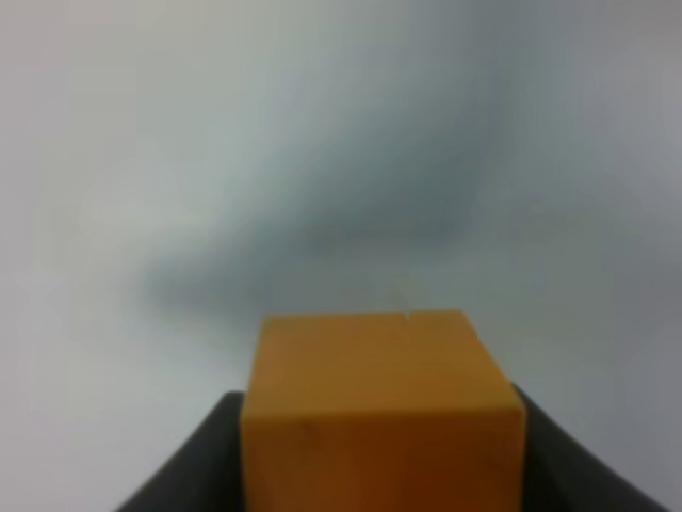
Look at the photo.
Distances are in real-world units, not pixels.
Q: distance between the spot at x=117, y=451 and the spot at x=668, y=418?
Somewhere around 138 mm.
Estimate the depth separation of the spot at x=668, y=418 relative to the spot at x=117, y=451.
The gap is 72 mm.
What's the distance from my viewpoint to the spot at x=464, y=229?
Depth: 156 mm.
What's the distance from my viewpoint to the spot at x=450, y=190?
Roughly 154 mm.
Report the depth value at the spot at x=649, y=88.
I'd estimate 150 mm.
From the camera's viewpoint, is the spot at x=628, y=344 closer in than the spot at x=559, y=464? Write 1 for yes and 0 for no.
0
